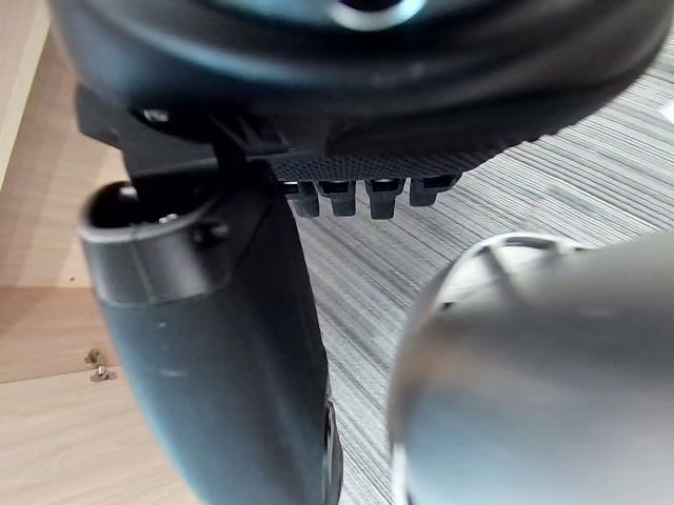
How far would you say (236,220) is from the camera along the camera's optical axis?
0.05 metres

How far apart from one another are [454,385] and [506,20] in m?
0.09

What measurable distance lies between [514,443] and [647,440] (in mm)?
38

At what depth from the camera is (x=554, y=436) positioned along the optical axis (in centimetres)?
7.7

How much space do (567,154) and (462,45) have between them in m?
0.63

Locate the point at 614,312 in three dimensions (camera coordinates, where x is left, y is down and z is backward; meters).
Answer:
(-0.086, 0.018, -0.101)

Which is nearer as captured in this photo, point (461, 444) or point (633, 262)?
point (461, 444)

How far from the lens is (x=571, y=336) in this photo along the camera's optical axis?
0.10 m

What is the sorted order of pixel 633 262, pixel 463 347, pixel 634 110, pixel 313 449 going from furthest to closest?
pixel 634 110
pixel 633 262
pixel 463 347
pixel 313 449

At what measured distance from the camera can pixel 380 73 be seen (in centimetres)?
4.6

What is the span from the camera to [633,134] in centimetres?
50.0

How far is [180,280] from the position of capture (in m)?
0.05

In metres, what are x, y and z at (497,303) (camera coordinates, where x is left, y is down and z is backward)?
(-0.058, 0.018, -0.121)

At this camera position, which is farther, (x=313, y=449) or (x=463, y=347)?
(x=463, y=347)

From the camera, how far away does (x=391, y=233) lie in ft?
2.22

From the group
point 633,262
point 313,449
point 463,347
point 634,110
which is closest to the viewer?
point 313,449

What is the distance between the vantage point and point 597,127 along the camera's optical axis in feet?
1.72

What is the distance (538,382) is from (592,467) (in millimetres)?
21

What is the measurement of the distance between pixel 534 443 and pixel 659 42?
0.09 meters

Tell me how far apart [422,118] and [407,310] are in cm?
61.6

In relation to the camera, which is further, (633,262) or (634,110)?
(634,110)

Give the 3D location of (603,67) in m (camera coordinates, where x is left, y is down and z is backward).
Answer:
(-0.042, -0.031, -0.051)

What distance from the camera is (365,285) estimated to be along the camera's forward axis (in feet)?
2.27
